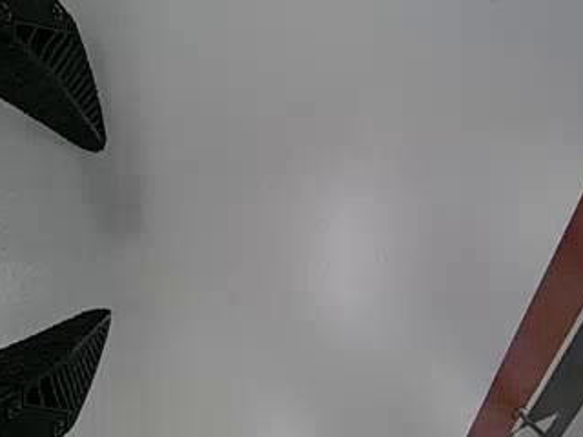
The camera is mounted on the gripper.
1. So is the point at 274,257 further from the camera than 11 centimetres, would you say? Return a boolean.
True
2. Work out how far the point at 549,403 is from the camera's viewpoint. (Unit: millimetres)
3169 millimetres
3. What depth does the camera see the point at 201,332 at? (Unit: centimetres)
24.5 centimetres
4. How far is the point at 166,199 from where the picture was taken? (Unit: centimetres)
19.4 centimetres
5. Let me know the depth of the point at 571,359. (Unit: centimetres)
294.2 centimetres
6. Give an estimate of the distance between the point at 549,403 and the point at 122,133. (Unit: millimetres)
3923 millimetres
